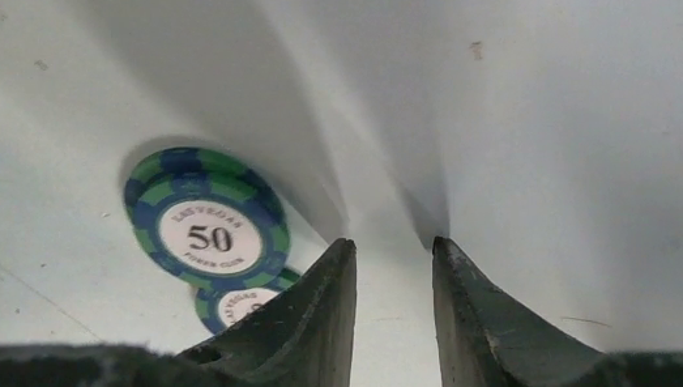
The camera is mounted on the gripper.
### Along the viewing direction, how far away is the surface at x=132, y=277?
It's roughly 17.2 centimetres from the lens.

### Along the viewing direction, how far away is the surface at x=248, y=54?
It's roughly 11.9 centimetres from the lens.

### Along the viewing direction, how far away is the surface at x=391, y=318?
It's roughly 17.0 centimetres from the lens.

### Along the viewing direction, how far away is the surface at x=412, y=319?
It's roughly 16.9 centimetres from the lens.

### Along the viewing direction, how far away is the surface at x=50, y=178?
It's roughly 14.9 centimetres from the lens.

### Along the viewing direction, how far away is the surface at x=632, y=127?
It's roughly 11.7 centimetres from the lens.

